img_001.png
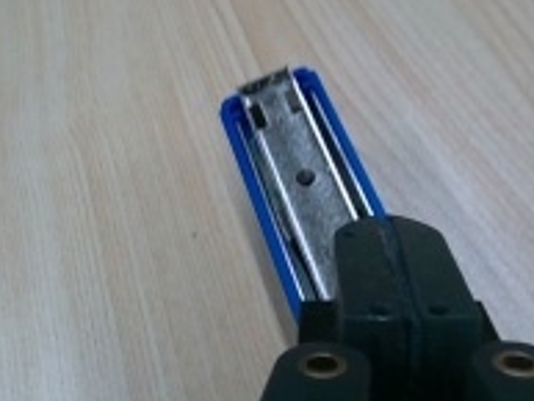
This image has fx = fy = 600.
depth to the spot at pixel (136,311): 16.6 centimetres.
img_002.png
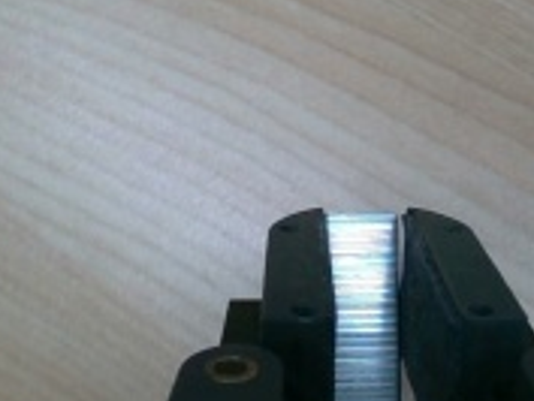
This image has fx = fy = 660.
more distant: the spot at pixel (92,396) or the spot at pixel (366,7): The spot at pixel (366,7).
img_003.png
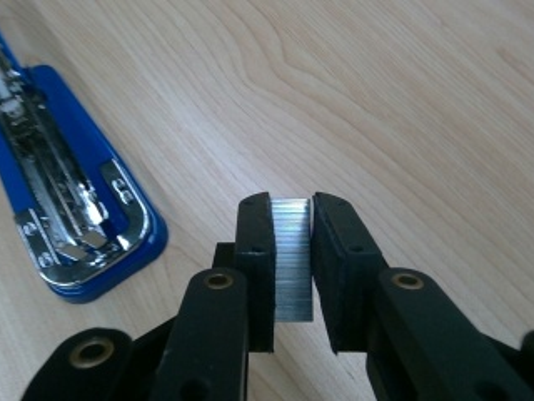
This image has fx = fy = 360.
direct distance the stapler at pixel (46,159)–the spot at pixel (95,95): 6.2 centimetres.
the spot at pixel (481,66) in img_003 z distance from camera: 21.2 centimetres.
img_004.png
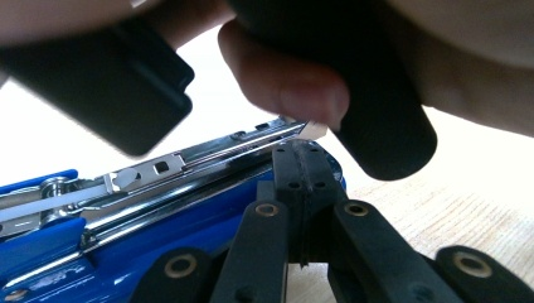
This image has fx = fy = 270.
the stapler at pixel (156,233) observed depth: 9.2 centimetres.
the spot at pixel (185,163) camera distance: 9.9 centimetres.
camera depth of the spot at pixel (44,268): 7.7 centimetres.
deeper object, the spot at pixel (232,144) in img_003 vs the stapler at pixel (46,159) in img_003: The spot at pixel (232,144) in img_003.
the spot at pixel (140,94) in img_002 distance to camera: 14.7 centimetres.
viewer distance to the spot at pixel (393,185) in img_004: 14.2 centimetres.
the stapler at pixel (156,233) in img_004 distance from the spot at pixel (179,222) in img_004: 0.8 centimetres.
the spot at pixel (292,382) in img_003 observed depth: 15.0 centimetres.
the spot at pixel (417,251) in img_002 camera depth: 9.0 centimetres.
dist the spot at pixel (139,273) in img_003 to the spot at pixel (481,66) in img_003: 22.1 centimetres.
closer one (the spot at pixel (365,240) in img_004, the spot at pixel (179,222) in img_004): The spot at pixel (365,240) in img_004.
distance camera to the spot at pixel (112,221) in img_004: 8.6 centimetres.
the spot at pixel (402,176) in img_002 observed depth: 13.4 centimetres.
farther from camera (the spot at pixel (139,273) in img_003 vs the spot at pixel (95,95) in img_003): The spot at pixel (95,95) in img_003.
